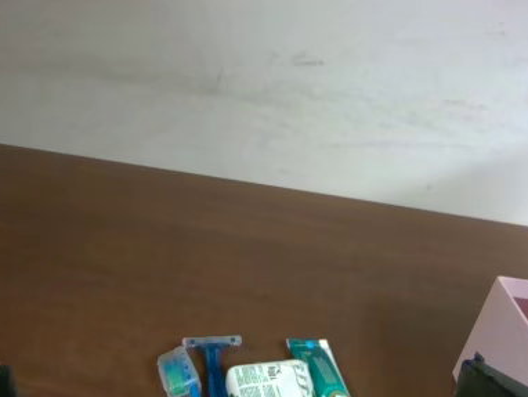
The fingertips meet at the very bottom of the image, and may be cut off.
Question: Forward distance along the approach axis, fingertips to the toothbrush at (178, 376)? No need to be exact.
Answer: 16 cm

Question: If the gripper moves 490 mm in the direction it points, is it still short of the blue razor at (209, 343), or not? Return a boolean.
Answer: false

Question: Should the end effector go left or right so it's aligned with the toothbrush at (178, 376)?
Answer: left

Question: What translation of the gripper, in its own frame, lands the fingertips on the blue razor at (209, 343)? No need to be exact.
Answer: 2 cm left, 16 cm down, 20 cm forward

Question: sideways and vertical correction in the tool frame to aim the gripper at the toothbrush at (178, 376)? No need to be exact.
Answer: 4 cm left, 16 cm down

